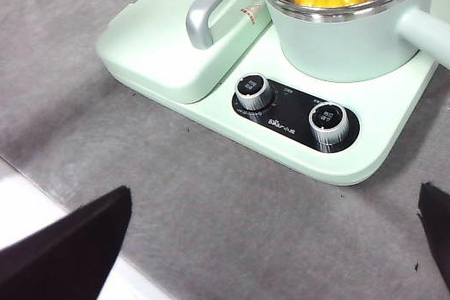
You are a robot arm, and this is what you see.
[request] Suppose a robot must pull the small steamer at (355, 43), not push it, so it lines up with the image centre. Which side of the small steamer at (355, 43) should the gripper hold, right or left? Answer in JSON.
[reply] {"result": "left"}
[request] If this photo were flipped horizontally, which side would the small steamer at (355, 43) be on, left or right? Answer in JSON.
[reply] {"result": "left"}
